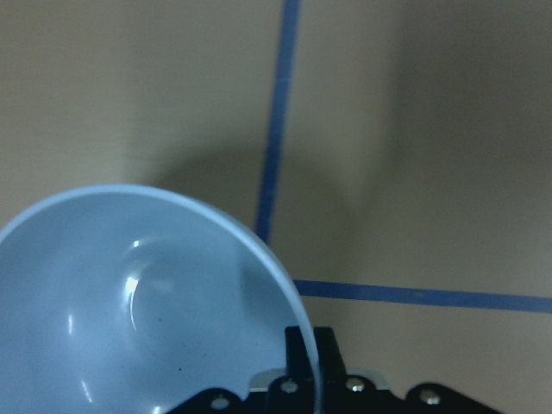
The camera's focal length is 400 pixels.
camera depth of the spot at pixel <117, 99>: 22.3 cm
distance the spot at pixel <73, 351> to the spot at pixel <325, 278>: 13.4 cm
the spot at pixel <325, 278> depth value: 23.5 cm
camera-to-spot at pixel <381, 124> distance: 22.2 cm
